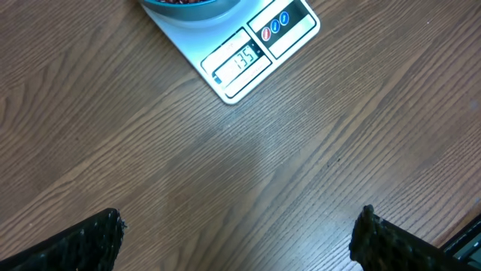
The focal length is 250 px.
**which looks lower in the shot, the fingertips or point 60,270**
point 60,270

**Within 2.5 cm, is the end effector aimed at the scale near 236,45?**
no

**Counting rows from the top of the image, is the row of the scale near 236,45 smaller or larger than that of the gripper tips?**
smaller

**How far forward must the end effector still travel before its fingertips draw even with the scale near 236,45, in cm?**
23.4

